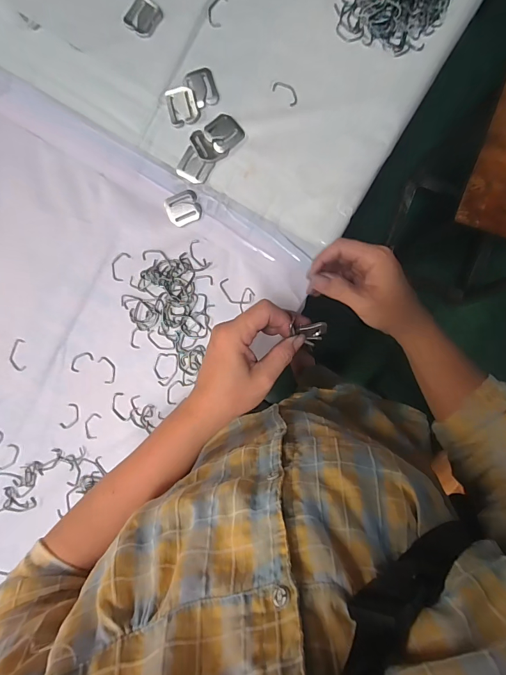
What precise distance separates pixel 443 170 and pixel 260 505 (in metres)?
1.086

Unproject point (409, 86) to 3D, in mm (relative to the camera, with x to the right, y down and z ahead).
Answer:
(183, -289, 434)

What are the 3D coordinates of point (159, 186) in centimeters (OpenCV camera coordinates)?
(-10.8, -17.5, 45.7)

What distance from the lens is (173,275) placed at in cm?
45.6

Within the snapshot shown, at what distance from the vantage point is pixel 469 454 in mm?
316

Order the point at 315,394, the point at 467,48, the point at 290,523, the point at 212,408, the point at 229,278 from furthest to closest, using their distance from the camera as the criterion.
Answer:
1. the point at 467,48
2. the point at 315,394
3. the point at 229,278
4. the point at 212,408
5. the point at 290,523

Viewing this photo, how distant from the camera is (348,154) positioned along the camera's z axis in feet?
1.435

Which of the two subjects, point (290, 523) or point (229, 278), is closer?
point (290, 523)

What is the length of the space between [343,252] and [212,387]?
0.169m

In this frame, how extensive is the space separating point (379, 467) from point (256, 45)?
0.479 m

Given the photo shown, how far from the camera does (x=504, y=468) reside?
0.284 metres

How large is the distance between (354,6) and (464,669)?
0.591 meters

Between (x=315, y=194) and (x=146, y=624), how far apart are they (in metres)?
0.433

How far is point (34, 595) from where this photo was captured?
0.256 metres

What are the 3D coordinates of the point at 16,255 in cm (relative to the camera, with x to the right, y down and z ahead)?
(-27.9, -9.5, 46.8)

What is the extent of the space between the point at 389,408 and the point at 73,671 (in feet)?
1.298

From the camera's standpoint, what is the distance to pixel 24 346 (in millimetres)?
476

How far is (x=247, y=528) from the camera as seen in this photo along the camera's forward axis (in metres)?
0.220

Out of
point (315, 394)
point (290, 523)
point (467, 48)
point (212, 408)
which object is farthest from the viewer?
point (467, 48)

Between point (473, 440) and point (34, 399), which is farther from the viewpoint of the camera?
point (34, 399)

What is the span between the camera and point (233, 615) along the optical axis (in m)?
0.180

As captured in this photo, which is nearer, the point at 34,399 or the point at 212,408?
the point at 212,408

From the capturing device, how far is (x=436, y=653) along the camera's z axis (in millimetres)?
148
